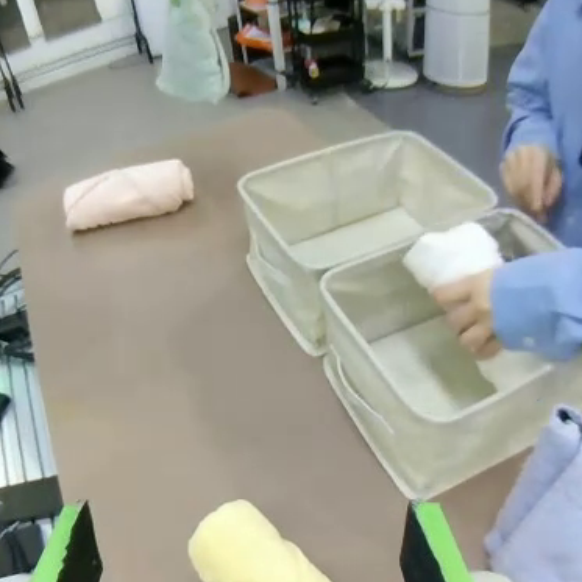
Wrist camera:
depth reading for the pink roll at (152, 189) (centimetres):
88.2
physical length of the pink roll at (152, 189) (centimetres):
22.0
